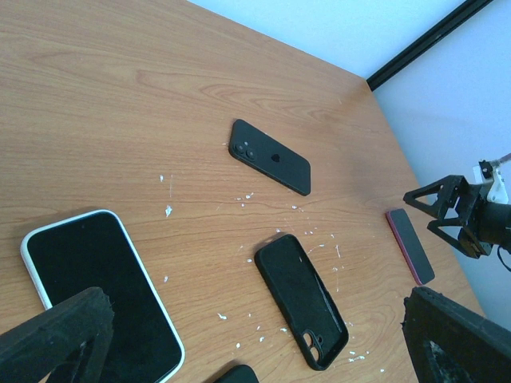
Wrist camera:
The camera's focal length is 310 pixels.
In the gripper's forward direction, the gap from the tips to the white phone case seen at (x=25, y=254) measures 11.3 cm.
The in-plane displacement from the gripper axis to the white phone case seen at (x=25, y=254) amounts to 16.9 cm to the left and 6.5 cm down.
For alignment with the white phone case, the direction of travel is left.
